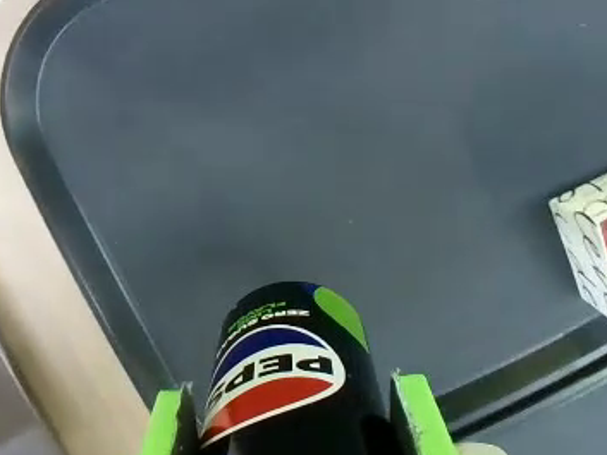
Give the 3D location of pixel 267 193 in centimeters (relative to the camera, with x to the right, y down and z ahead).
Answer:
(-1.6, -1.5, 27.3)

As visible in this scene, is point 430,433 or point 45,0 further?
point 45,0

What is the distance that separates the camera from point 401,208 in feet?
0.892

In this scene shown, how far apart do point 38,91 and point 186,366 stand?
0.148 m

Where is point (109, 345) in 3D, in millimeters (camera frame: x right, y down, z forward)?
(-91, 56, 280)

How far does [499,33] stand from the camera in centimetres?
25.6

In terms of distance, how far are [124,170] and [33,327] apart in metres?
0.096

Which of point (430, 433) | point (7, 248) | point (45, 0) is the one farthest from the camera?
point (7, 248)

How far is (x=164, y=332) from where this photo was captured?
0.941ft

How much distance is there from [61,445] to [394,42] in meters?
0.262

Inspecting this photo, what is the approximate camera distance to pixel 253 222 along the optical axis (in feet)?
0.904

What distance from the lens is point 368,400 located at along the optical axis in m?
0.159

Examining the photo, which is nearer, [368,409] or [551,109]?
[368,409]

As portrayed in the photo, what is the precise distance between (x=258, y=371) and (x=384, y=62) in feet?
0.502

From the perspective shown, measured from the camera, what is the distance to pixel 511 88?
0.260m

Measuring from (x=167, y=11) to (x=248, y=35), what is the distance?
38 mm

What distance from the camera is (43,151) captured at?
272 millimetres

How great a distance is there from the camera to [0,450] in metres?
0.303

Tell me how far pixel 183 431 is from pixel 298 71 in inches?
6.58

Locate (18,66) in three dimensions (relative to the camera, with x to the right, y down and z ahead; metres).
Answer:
(-0.131, -0.075, 0.260)

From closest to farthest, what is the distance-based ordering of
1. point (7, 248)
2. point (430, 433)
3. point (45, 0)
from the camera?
point (430, 433) → point (45, 0) → point (7, 248)

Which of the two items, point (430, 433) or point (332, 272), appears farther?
point (332, 272)

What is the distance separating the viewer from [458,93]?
10.30 inches
